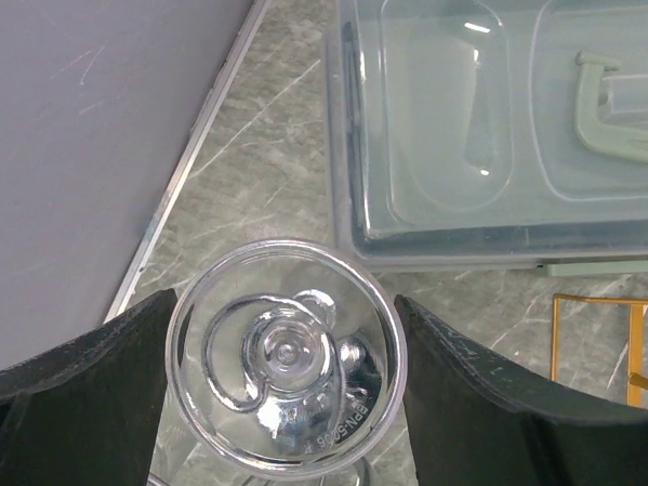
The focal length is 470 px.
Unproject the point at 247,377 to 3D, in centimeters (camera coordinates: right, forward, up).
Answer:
(-2.4, 14.2, -4.1)

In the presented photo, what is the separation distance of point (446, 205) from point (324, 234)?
228 millimetres

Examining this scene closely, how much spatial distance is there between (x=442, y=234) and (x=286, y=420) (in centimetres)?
19.2

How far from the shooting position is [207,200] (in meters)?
0.508

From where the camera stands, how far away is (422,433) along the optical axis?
11.4 centimetres

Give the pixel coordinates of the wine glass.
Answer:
(286, 354)

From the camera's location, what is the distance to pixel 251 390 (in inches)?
5.56

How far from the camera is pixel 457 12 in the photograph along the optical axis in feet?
0.950

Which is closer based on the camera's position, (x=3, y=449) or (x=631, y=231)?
(x=3, y=449)

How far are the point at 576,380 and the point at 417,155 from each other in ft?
1.170

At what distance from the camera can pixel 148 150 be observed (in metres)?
0.463

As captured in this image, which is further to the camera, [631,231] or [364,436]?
[631,231]

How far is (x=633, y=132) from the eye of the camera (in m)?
0.290

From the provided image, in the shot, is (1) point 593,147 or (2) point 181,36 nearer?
(1) point 593,147

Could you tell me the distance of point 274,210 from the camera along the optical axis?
0.506 metres

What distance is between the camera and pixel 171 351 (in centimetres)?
13.9

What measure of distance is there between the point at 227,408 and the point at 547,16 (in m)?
0.296

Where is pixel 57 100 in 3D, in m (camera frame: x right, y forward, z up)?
(-0.179, 0.306, 0.096)
